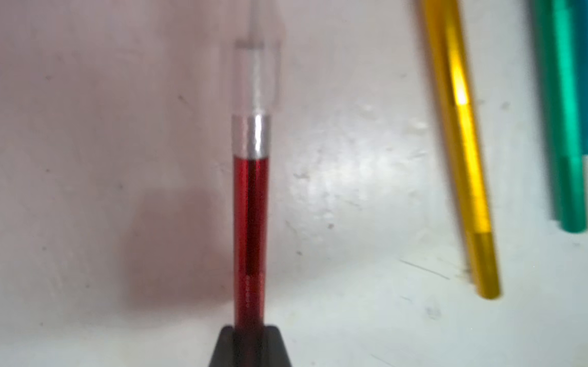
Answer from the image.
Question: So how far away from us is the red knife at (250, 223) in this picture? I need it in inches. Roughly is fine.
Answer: About 3 inches.

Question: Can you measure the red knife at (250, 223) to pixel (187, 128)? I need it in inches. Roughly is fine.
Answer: About 1 inch.

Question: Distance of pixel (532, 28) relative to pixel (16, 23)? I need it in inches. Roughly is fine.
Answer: About 5 inches.

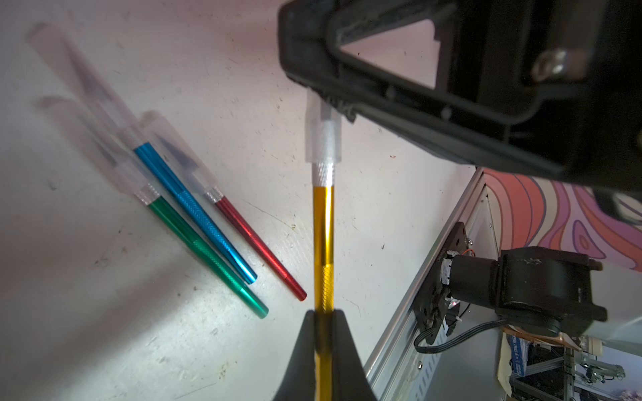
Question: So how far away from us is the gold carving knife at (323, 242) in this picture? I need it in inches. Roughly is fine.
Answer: About 3 inches.

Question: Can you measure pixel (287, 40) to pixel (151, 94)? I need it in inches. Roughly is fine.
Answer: About 4 inches.

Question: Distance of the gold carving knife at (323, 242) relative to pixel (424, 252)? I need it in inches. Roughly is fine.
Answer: About 11 inches.

